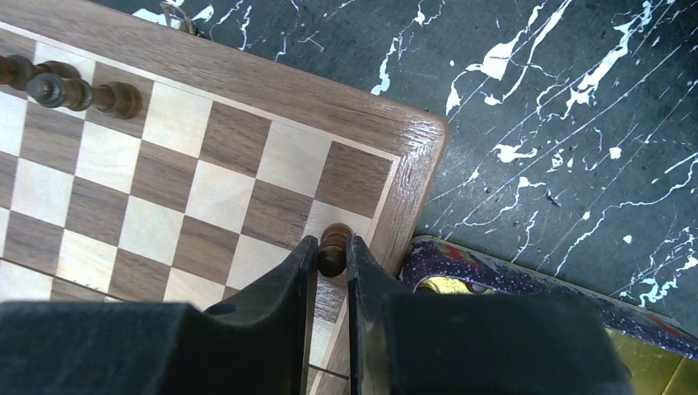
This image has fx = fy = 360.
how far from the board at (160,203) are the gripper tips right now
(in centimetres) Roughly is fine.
Approximately 10cm.
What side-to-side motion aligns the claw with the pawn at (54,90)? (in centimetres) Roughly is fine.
About 10cm to the left.
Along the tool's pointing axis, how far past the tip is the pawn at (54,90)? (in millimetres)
I'd say 35mm.
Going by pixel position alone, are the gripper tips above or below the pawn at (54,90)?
The gripper tips appear below the pawn at (54,90) in the picture.
